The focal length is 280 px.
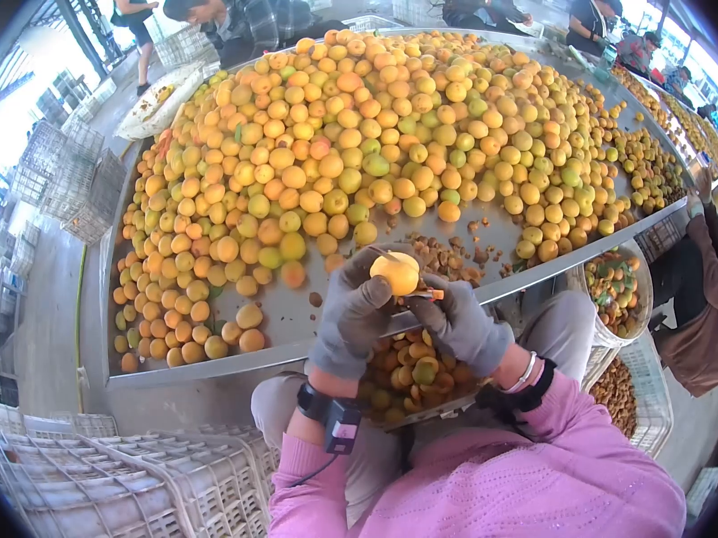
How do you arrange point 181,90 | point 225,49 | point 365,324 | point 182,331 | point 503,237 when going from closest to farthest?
point 365,324 < point 182,331 < point 503,237 < point 181,90 < point 225,49

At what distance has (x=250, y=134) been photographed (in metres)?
0.461

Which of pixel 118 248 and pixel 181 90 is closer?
pixel 118 248

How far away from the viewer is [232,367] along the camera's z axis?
0.381 metres

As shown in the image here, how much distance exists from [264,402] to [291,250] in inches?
9.81

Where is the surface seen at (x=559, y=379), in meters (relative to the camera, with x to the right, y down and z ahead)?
(0.259, 0.142, 0.263)

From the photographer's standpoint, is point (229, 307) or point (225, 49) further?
point (225, 49)

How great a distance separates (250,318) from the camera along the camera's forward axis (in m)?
0.426

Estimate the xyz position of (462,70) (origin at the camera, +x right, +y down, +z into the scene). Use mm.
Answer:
(207, -398, 417)

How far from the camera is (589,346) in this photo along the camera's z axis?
34.2 cm

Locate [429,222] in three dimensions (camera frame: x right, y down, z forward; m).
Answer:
(0.134, -0.090, 0.512)

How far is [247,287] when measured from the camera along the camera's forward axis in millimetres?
450

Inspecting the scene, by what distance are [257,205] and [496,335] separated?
437mm

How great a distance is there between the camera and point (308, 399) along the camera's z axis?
28.2 cm

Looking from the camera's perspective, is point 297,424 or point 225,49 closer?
point 297,424

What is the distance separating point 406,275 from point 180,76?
3.892 feet

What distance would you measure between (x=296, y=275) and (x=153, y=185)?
47.9 centimetres

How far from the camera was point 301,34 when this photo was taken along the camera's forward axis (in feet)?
2.758

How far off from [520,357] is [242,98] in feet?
2.106

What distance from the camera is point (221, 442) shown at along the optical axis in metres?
0.493

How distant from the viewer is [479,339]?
0.895 ft

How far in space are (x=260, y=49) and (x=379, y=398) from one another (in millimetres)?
1244

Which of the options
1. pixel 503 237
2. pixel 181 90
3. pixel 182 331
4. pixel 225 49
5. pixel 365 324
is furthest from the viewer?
pixel 225 49
